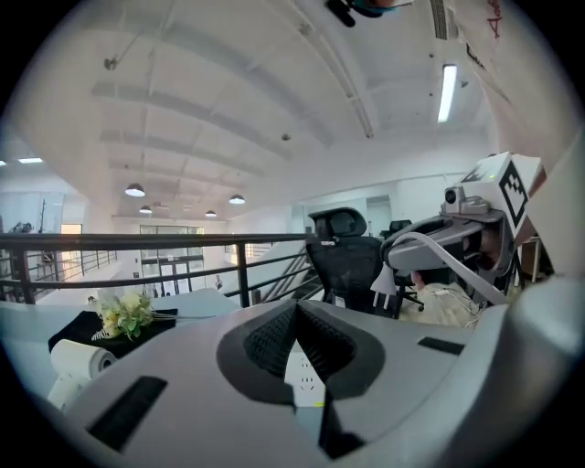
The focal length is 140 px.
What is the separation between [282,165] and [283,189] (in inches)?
36.04

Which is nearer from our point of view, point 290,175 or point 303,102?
point 303,102

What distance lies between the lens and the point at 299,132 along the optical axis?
3.309 metres

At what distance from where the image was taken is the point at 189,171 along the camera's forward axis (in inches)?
168.74

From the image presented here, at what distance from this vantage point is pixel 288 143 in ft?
12.736

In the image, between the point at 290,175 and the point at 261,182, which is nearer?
the point at 290,175

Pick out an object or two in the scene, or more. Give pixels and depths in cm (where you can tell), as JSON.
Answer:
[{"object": "power strip", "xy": [306, 374]}, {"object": "white plug", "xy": [383, 282], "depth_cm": 13.0}]

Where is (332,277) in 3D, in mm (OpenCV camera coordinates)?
(254, 315, 880)

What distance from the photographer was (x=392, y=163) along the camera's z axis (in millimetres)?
2711

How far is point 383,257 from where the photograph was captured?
13.3 centimetres

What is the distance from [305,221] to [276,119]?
3932mm

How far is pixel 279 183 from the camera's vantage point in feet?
16.275

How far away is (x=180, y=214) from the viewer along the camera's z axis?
5190 mm

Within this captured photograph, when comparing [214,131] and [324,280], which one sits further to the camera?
[214,131]

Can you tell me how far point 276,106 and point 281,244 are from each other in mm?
3027

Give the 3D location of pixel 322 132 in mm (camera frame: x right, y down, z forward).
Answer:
(745, -2627, 3214)

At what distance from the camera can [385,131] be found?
8.754ft

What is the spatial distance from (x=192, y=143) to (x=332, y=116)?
3.938 m
